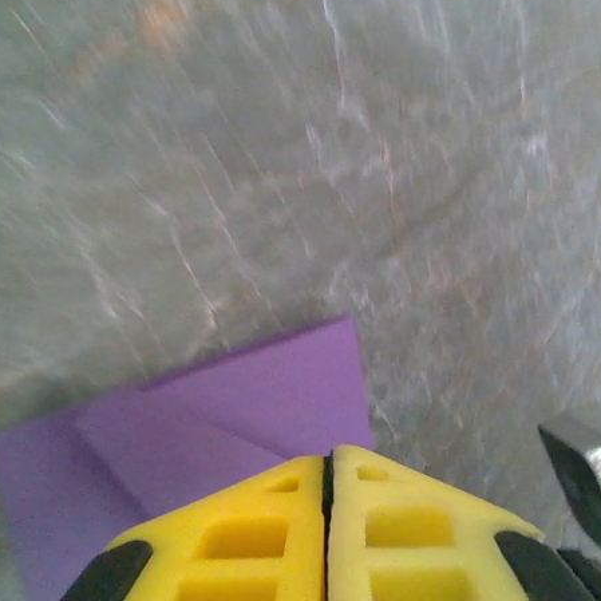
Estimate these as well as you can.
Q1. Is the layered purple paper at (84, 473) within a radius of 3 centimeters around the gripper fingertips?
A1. no

